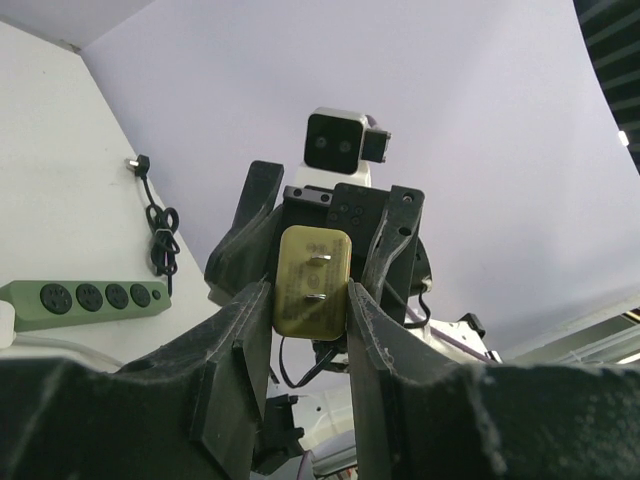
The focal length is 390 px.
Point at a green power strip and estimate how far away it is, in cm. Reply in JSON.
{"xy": [43, 304], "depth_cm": 40.4}
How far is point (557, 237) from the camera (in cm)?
82.2
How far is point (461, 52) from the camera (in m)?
0.763
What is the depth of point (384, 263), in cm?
19.8
